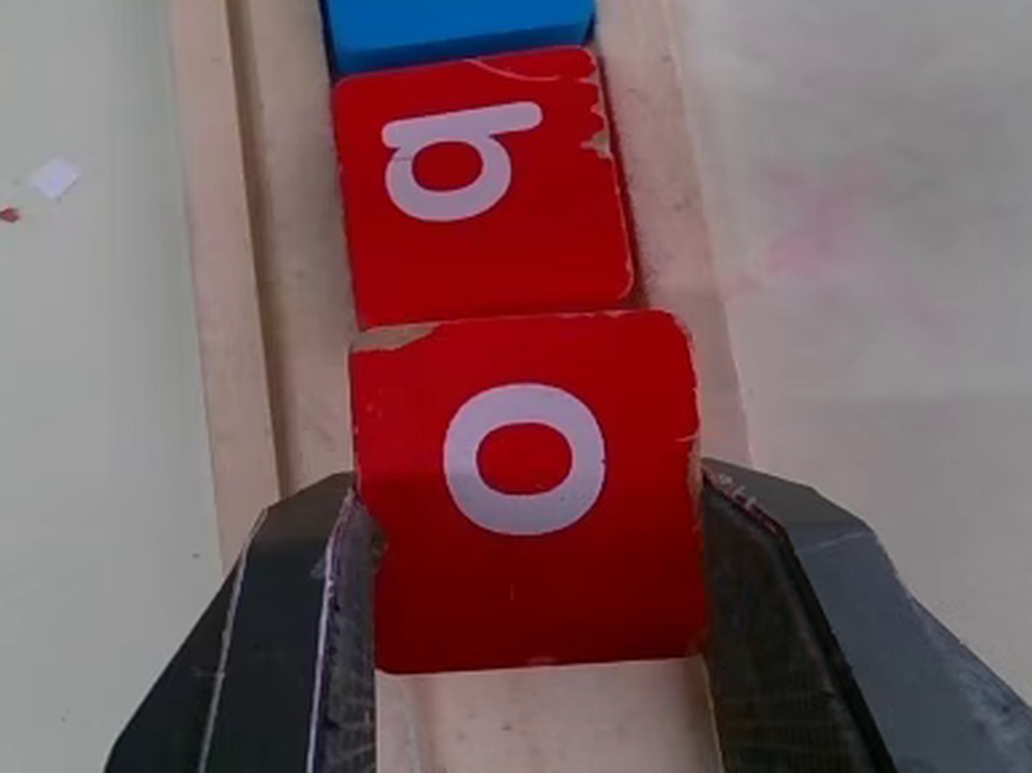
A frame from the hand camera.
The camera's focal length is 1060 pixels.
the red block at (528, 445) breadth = 0.029 m
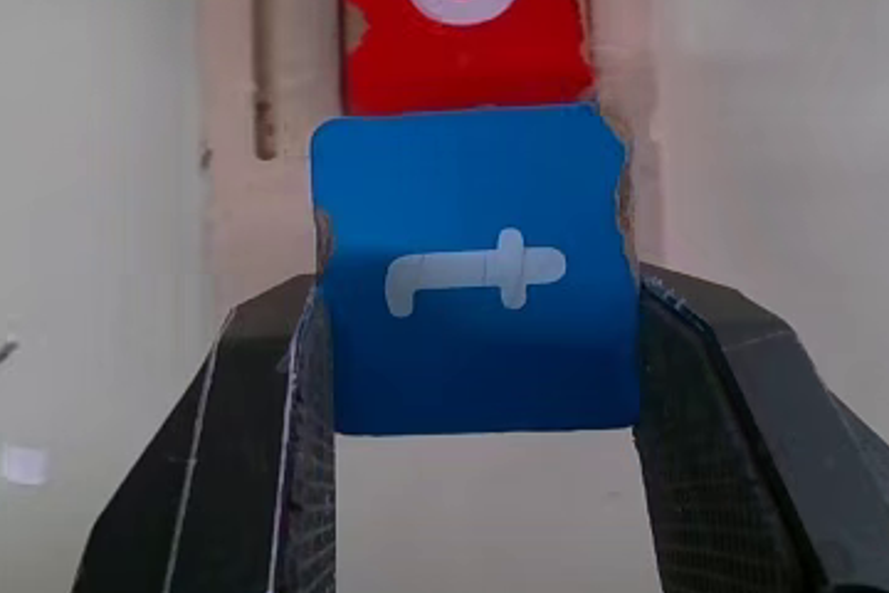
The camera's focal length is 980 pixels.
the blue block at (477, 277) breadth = 0.029 m
